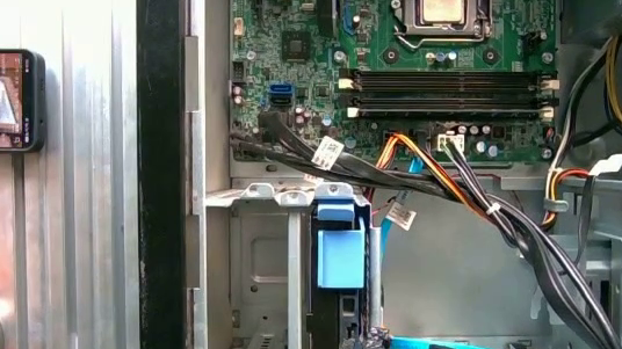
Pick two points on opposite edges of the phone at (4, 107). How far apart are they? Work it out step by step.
True span ≈ 7.7 cm
Opposite edges: (4, 50), (4, 151)
Span in the image = 151 − 50 = 101 px
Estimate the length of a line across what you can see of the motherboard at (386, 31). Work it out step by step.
True span ≈ 24.1 cm
Opposite edges: (233, 31), (555, 31)
Span in the image = 555 − 233 = 322 px
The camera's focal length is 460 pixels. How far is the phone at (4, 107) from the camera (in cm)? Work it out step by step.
Depth = focal length × true span ÷ span in the image = 460 × 7.7 ÷ 101 = 35.1 cm
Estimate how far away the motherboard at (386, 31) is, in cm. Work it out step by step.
Depth = focal length × true span ÷ span in the image = 460 × 24.1 ÷ 322 = 34.4 cm
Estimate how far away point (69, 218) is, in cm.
36.2
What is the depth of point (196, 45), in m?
0.194
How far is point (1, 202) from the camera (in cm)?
36.1
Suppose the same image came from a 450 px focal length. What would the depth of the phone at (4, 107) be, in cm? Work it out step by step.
Depth = focal length × true span ÷ span in the image = 450 × 7.7 ÷ 101 = 34.3 cm
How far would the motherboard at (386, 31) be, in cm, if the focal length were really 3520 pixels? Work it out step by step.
Depth = focal length × true span ÷ span in the image = 3520 × 24.1 ÷ 322 = 263.5 cm
